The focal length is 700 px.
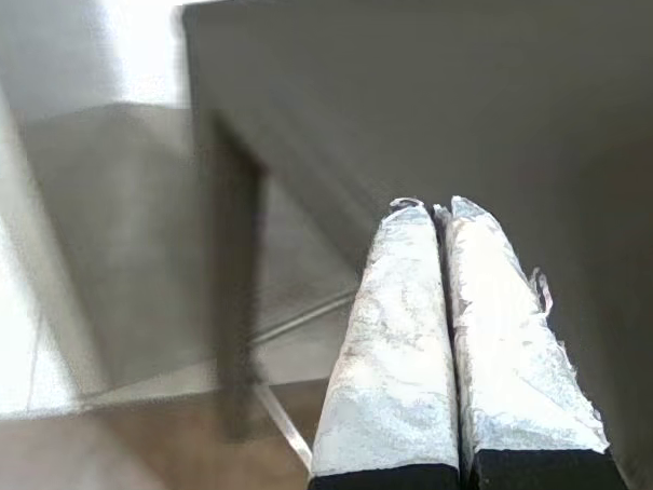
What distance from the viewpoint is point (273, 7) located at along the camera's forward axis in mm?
440

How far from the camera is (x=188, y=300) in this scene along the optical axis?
39.45 inches

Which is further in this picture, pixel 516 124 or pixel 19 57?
pixel 19 57

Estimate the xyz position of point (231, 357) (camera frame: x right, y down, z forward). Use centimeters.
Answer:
(-9.6, 11.5, 71.9)

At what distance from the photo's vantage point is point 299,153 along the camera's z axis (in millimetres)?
341

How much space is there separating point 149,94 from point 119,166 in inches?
8.69

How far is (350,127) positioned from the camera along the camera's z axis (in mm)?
352

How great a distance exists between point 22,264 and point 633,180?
1.897ft

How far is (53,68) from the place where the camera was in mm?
759

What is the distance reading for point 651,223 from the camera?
31.6 centimetres

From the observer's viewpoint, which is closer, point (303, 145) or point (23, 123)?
point (303, 145)

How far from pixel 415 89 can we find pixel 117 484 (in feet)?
2.100

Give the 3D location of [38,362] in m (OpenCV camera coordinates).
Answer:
(-0.369, 0.151, 0.922)

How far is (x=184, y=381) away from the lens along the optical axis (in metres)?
0.917

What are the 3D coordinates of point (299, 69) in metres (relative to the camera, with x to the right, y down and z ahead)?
(-0.014, -0.096, 0.388)

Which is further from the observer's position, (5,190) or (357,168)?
(5,190)

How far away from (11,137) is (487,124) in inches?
16.30

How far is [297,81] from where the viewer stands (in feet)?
1.247

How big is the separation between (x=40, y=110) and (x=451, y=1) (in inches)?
16.82

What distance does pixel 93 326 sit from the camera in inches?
33.37

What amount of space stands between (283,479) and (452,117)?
596 millimetres
